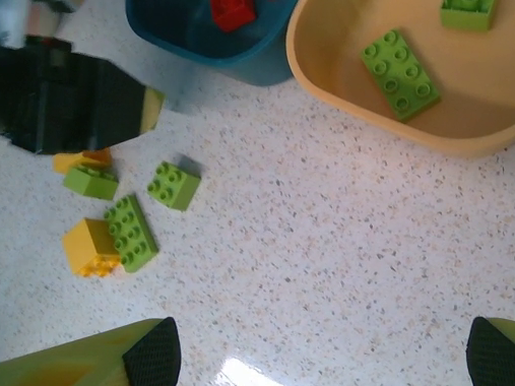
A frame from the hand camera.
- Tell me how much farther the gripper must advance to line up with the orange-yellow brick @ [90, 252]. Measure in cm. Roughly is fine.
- 20 cm
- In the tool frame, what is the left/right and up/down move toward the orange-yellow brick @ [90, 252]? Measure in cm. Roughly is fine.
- left: 19 cm, then down: 12 cm
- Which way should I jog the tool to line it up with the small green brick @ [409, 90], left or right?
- right
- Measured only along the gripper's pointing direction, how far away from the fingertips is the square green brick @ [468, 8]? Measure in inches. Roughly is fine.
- 8 in
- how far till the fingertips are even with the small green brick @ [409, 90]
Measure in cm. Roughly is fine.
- 21 cm
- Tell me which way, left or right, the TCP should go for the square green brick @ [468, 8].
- right
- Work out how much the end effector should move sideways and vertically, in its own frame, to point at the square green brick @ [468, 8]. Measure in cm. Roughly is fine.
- right: 10 cm, then up: 7 cm
